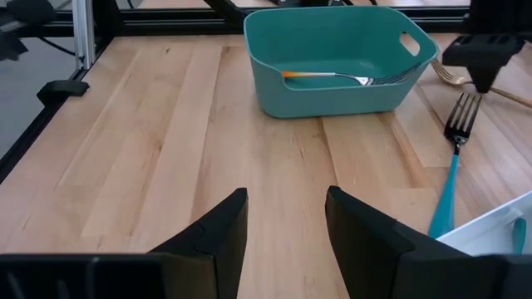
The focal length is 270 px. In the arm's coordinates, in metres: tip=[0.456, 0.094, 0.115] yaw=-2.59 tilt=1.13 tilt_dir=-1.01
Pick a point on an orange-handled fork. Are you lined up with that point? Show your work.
Orange-handled fork: at (312, 74)
Where the gripper would land if lowered vertically: (280, 293)
Error right in the image ~ 0.055 m
Error up in the image ~ 0.280 m
Image right, in the arm's axes = (cos(yaw), sin(yaw)) = (cos(-2.59), sin(-2.59)) = (-0.852, -0.524)
Image up, in the arm's axes = (-sin(yaw), cos(yaw)) = (0.524, -0.852)
Move = error right * image right + error up * image up = 0.055 * (-0.852, -0.524) + 0.280 * (0.524, -0.852) = (0.100, -0.267) m
Target = tip + move = (0.456, 0.094) + (0.100, -0.267) = (0.556, -0.173) m
Distance to move = sqrt(0.100**2 + (-0.267)**2) = 0.285 m
Lined up (within 0.02 m)? 0.285 >= 0.02, so no
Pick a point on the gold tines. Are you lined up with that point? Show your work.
Gold tines: at (442, 75)
Where the gripper would land if lowered vertically: (280, 293)
Error right in the image ~ 0.241 m
Error up in the image ~ 0.279 m
Image right, in the arm's axes = (cos(yaw), sin(yaw)) = (cos(-2.59), sin(-2.59)) = (-0.852, -0.524)
Image up, in the arm's axes = (-sin(yaw), cos(yaw)) = (0.524, -0.852)
Move = error right * image right + error up * image up = 0.241 * (-0.852, -0.524) + 0.279 * (0.524, -0.852) = (-0.059, -0.364) m
Target = tip + move = (0.456, 0.094) + (-0.059, -0.364) = (0.397, -0.270) m
Distance to move = sqrt((-0.059)**2 + (-0.364)**2) = 0.369 m
Lined up (within 0.02 m)? 0.369 >= 0.02, so no
